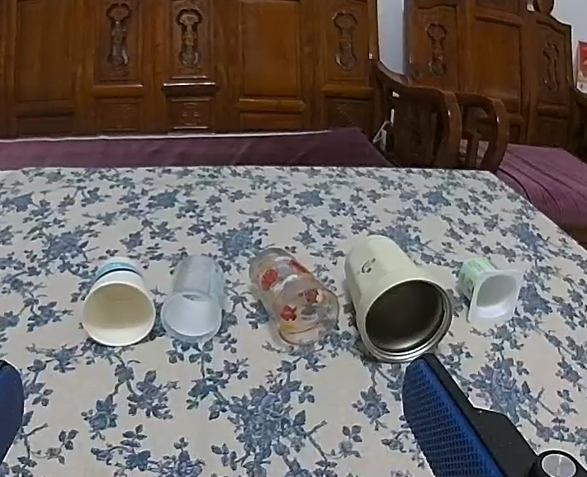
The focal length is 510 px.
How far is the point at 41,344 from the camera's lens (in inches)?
17.66

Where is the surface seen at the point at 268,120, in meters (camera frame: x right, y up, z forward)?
(-0.072, 0.361, 1.534)

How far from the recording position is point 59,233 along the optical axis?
0.65 meters

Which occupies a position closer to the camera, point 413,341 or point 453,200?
point 413,341

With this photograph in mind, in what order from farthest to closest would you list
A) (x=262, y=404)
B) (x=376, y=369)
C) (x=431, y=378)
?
(x=376, y=369)
(x=262, y=404)
(x=431, y=378)

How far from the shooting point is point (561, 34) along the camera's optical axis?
5.263 ft

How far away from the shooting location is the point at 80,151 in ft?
4.29

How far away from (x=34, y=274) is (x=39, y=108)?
3.525 ft

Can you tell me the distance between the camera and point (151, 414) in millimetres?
393

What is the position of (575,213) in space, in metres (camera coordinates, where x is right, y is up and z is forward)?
(0.725, 0.057, 1.150)

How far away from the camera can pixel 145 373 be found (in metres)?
0.43

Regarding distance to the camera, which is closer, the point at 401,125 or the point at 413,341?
the point at 413,341

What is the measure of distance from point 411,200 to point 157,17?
1.02 metres

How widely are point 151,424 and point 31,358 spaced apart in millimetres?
142

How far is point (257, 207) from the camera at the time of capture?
2.543 ft

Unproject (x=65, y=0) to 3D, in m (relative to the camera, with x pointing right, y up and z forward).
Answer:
(-0.688, 0.747, 1.337)

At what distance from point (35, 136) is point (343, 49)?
39.89 inches

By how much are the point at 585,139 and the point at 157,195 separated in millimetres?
1546

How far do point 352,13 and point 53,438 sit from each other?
149.0cm

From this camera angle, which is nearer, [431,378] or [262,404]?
[431,378]

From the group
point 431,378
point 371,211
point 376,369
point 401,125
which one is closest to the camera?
point 431,378

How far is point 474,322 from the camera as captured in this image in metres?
0.55

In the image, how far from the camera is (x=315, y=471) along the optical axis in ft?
1.18
